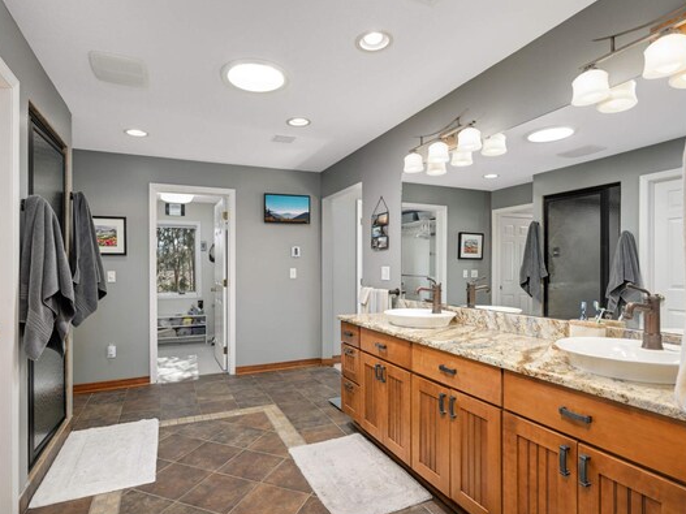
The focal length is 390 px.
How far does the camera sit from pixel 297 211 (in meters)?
4.68

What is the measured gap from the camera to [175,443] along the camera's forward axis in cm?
264

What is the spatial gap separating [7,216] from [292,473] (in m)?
2.01

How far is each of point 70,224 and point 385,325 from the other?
241 centimetres

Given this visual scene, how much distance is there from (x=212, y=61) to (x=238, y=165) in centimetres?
225

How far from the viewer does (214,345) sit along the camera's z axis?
5.71 meters

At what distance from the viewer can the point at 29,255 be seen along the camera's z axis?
6.16 feet

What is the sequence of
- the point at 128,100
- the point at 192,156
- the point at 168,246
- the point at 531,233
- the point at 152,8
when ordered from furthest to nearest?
the point at 168,246, the point at 192,156, the point at 128,100, the point at 531,233, the point at 152,8

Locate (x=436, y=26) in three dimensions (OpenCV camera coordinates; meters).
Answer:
(0.45, -1.11, 1.93)

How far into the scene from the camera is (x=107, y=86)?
2481 mm

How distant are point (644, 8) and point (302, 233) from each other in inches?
142

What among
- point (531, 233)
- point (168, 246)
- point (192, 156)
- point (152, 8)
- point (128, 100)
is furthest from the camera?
point (168, 246)

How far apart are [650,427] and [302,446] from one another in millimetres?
2021

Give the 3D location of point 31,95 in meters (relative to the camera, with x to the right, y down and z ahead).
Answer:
(-1.69, -0.88, 2.06)

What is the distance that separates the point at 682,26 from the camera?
1.50 m

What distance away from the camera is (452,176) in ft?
8.96

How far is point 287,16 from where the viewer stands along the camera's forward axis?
1844 millimetres

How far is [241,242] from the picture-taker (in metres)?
4.42

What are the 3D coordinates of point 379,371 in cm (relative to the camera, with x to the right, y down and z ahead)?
(23, 73, 247)

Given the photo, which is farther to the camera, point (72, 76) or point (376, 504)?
point (72, 76)

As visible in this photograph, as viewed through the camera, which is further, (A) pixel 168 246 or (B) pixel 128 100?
(A) pixel 168 246

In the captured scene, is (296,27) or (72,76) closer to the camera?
(296,27)

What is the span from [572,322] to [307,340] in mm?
3315
